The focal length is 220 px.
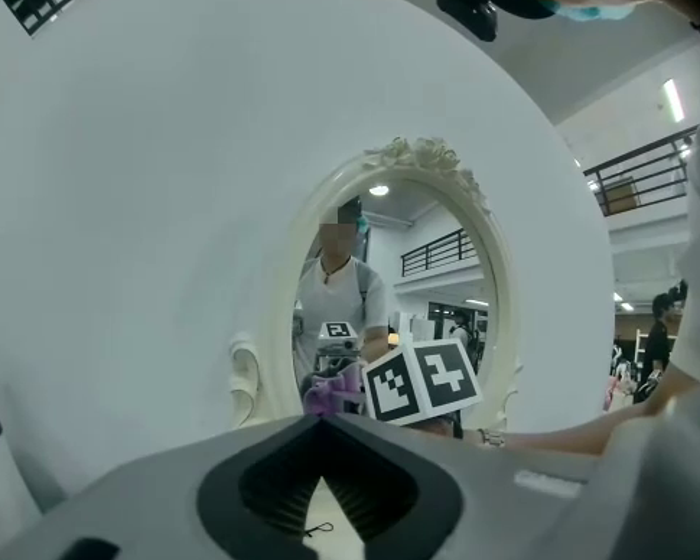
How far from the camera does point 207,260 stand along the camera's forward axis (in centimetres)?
27.6

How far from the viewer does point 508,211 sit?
0.504 meters

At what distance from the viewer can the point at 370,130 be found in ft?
1.300

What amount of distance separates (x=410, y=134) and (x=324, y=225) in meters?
0.287

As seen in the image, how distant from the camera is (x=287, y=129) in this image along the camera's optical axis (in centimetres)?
34.5

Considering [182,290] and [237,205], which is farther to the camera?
[237,205]

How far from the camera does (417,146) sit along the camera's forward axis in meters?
0.400

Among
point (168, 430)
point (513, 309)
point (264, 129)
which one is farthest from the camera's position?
point (513, 309)

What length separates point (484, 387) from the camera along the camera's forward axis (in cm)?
43.6

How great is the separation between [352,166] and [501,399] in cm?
57.8

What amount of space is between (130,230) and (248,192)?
20.1 centimetres

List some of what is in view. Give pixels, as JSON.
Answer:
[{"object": "mirror", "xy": [401, 292]}]

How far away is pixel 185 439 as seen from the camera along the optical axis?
0.726ft

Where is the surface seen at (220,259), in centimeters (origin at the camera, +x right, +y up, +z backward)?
(-18.6, 3.5, -28.3)

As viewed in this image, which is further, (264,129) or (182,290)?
(264,129)

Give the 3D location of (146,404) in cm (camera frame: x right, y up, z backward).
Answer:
(-30.4, -18.3, -20.9)

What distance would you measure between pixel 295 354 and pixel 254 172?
0.300 metres

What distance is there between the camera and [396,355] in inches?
7.34
